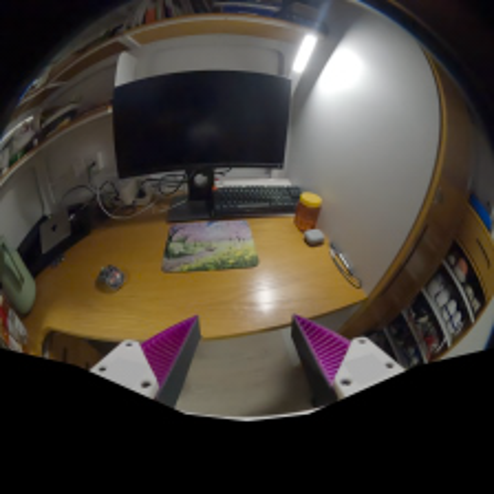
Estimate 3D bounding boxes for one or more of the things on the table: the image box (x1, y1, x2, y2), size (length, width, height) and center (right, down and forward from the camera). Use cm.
1. clear glass ashtray: [97, 265, 126, 291], [10.9, 5.8, 2.8], [-37.1, 8.5, 41.4] cm

